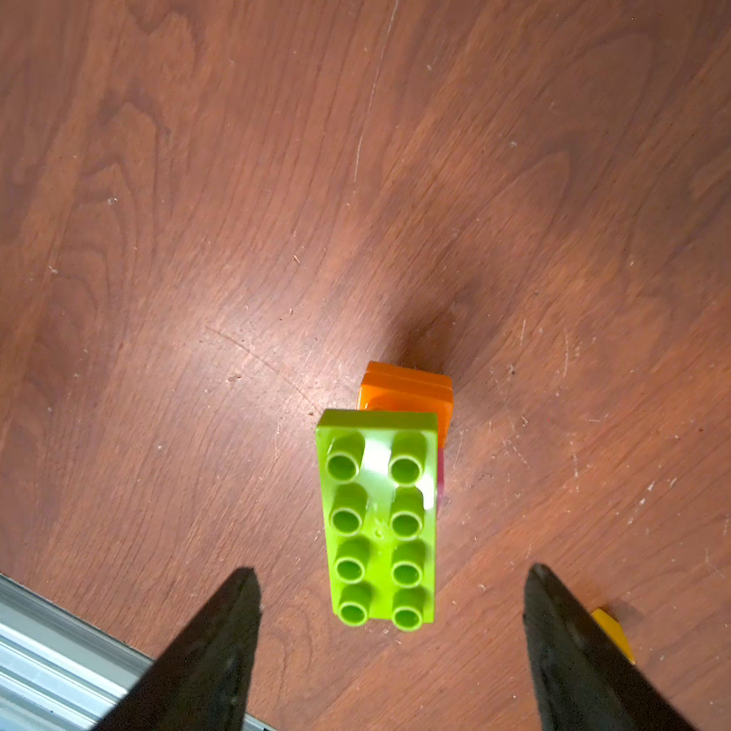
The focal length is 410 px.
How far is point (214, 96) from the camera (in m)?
0.152
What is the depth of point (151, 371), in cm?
19.3
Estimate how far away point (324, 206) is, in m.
0.160
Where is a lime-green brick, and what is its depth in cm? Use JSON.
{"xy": [374, 448], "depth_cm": 11.8}
